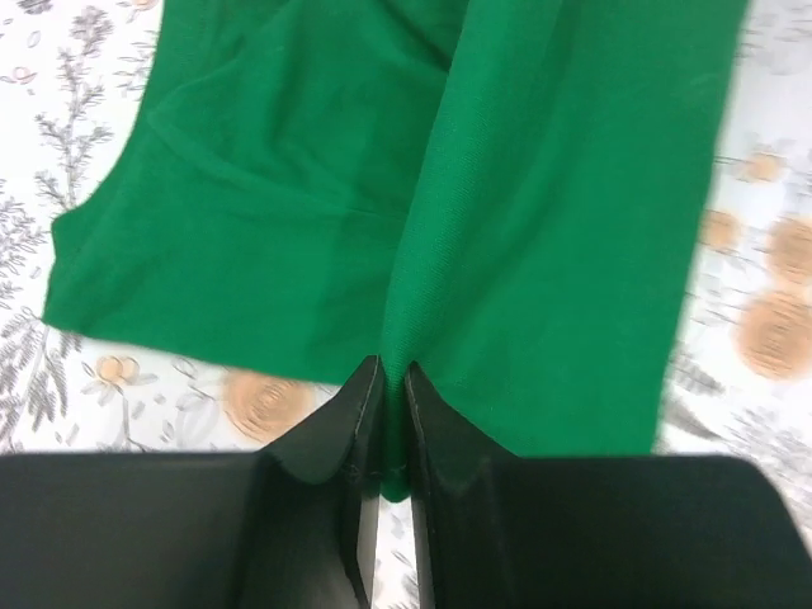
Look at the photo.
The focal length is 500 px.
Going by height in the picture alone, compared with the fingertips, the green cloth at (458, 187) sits higher.
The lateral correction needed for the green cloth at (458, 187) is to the right.
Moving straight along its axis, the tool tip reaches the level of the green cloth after 4 cm.
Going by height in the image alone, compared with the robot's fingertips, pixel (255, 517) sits lower.
